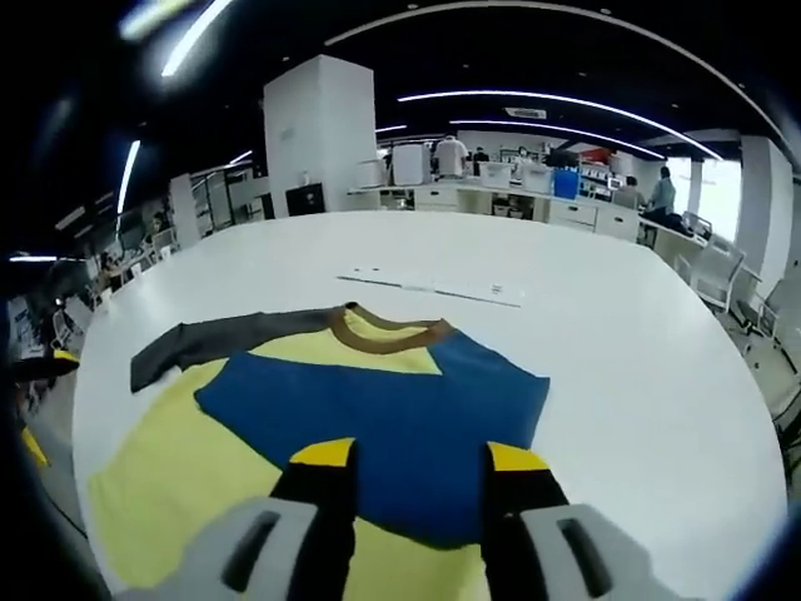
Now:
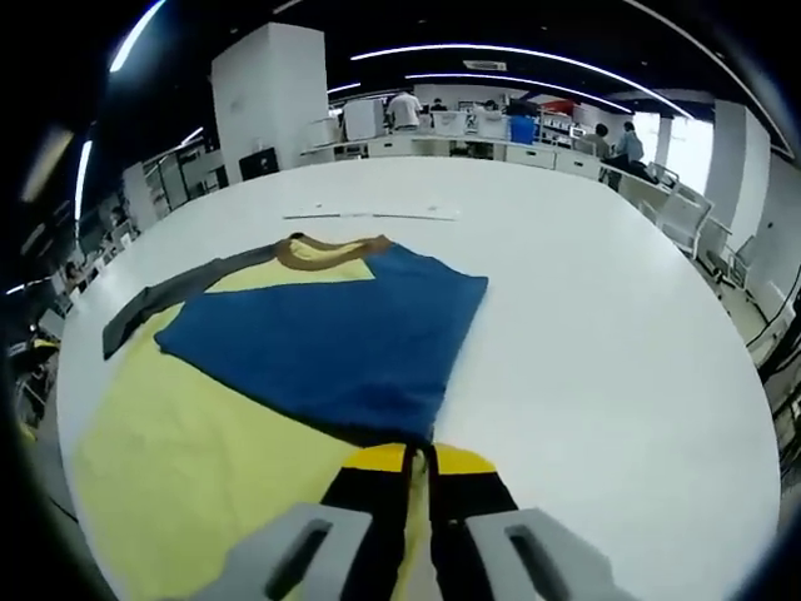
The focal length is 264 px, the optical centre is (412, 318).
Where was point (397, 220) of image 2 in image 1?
[459, 300]
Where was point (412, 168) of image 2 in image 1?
[465, 230]
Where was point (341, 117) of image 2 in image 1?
[388, 159]
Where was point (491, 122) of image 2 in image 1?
[535, 174]
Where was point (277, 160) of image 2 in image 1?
[323, 197]
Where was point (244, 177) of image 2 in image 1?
[290, 210]
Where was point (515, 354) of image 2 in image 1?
[575, 472]
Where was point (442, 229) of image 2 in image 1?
[505, 317]
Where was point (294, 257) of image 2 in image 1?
[350, 331]
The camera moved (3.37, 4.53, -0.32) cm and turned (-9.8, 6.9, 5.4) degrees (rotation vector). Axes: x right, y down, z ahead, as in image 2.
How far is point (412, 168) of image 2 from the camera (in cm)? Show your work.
Same point in image 1: (465, 230)
Lens distortion: too large to triangulate
Estimated depth ≈ 59.8 cm
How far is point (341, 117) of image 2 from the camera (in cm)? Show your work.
Same point in image 1: (388, 159)
Lens distortion: too large to triangulate
Estimated depth ≈ 187.8 cm
